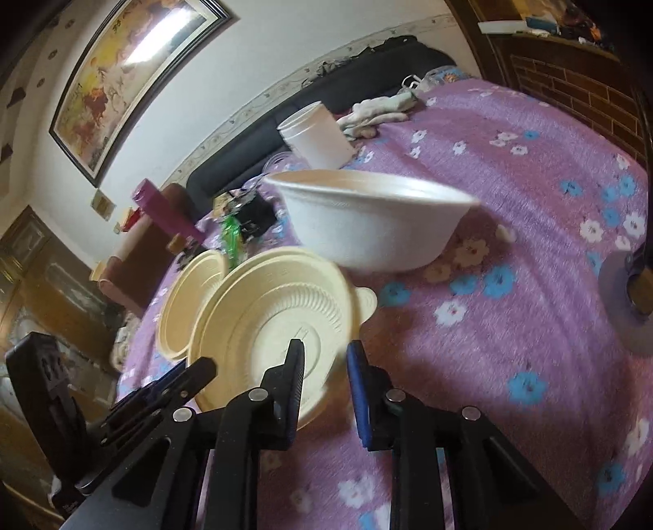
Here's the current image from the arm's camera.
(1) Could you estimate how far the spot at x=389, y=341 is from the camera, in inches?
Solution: 6.5 in.
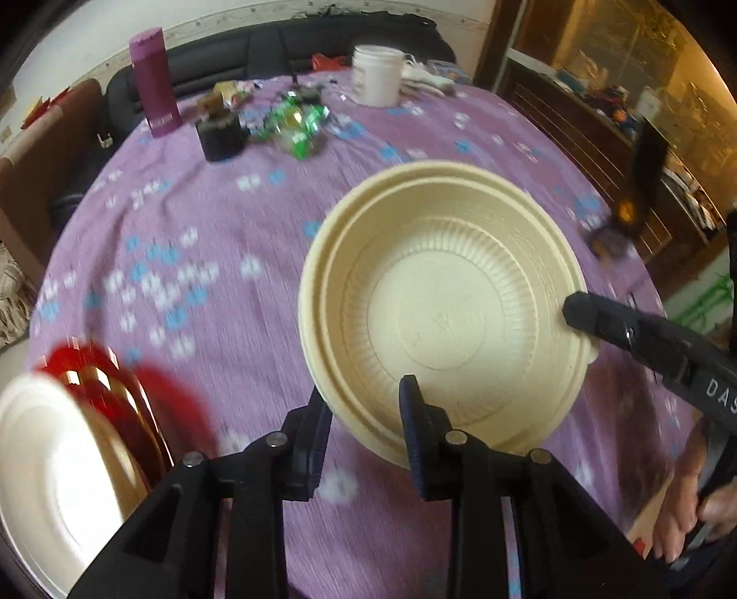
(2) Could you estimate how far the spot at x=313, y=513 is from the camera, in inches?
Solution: 5.8 in.
